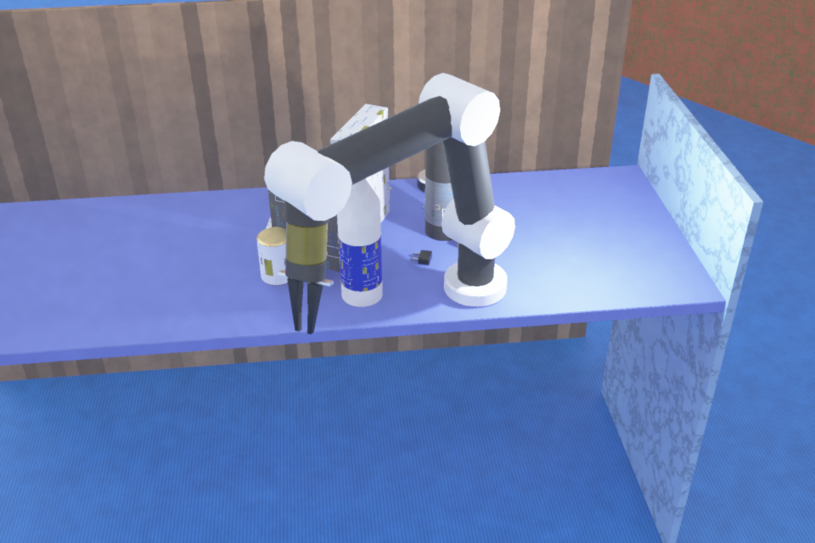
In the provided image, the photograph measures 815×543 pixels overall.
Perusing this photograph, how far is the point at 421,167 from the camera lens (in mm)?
2694

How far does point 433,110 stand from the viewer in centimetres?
164.1

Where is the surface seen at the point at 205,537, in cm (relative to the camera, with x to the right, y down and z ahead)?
(-54.2, 71.5, 247.6)

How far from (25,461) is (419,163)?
4.750 ft

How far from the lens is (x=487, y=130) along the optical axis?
1698mm

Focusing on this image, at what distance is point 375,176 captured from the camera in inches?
83.42

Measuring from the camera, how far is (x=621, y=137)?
433.3 cm

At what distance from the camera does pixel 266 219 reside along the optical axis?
7.329ft

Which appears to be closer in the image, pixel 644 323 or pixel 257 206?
pixel 257 206

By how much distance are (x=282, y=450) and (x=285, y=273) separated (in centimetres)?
122.9

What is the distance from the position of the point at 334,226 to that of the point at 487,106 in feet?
1.590

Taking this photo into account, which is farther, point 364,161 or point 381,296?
point 381,296

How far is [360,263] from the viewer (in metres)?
1.886

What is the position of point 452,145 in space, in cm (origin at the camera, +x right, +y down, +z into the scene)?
(8.5, -23.5, 171.9)

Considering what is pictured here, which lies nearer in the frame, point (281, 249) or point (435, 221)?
point (281, 249)

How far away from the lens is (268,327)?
189.5cm

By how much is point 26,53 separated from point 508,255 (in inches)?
52.99
